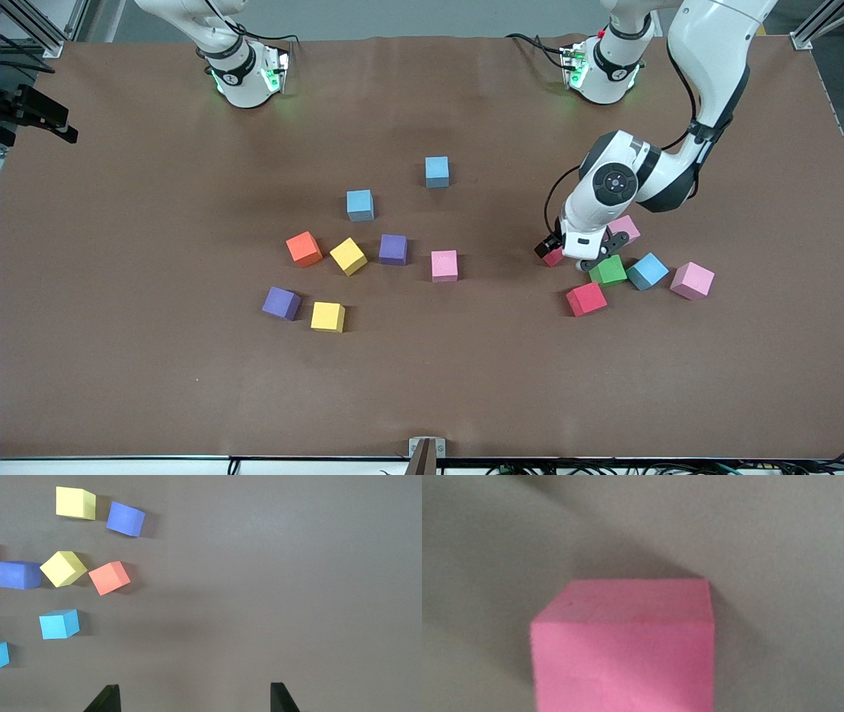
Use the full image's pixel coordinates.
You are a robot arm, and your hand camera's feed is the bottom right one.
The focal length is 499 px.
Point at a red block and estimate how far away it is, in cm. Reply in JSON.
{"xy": [624, 683], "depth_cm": 16.1}
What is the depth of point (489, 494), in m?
0.212
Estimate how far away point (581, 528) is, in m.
0.213
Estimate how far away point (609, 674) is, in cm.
16.1
